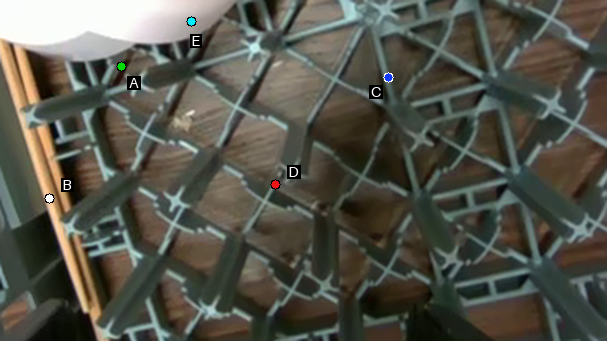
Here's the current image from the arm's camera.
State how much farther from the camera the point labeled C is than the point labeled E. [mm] 108
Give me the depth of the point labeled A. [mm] 307
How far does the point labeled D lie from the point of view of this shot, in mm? 328
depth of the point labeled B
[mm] 310
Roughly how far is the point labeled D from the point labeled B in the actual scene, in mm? 130
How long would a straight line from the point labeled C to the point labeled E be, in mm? 137
